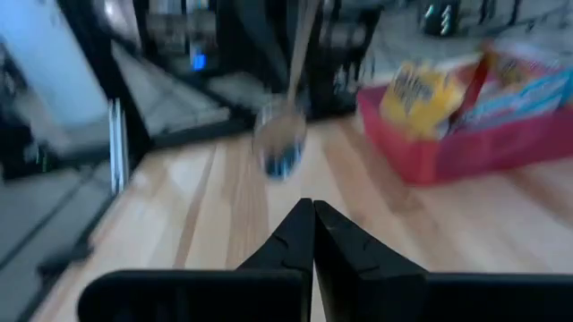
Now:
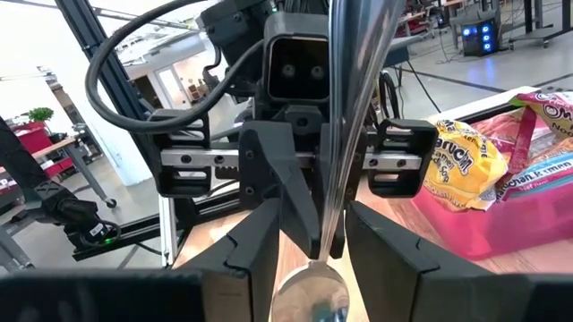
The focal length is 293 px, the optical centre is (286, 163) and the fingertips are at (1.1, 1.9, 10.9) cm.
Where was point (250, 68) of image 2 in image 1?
out of view
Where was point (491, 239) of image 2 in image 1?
[437, 168]
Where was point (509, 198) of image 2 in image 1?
[459, 131]
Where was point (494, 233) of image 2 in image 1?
[441, 162]
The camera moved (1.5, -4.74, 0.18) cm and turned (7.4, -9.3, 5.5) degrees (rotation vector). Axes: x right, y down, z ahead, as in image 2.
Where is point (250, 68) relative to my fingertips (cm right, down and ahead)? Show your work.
Match in image 1: out of view, so can't triangulate
Depth by eye ≈ 22.4 cm
Right of the camera = (x − centre x) × depth / focal length = (250 − 286) × 22.4 / 293 = -2.8 cm
Down from the camera = (y − centre y) × depth / focal length = (68 − 163) × 22.4 / 293 = -7.3 cm
Offset = (right, down, depth) − fingertips = (-2.8, -7.3, 22.4) − (1.1, 1.9, 10.9) = (-3.9, -9.2, 11.5) cm
Would the fingertips close on that exact spot? no
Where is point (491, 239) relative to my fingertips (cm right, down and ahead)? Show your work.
Match in image 1: (437, 168)
Lens distortion: small
With the camera's turn undone = (437, 168) rotated by (-7.4, 9.3, -5.5) degrees = (507, 190)
Parallax in y = 190 − 239 = -49 px
Pixels from centre = 190 − 163 = 27 px
Depth = (focal length × move down − pixels from centre × move ahead) / parallax = (293 × (-4.74) − 27 × 0.18) / (-49) = (-1388.82 − 4.86) / (-49) = -1393.68 / (-49) = 28.4 cm
Right of the camera ≈ 20.0 cm
Down from the camera ≈ 7.5 cm
Offset = (right, down, depth) − fingertips = (20.0, 7.5, 28.4) − (1.1, 1.9, 10.9) = (18.9, 5.6, 17.5) cm
Would the fingertips close on that exact spot? no
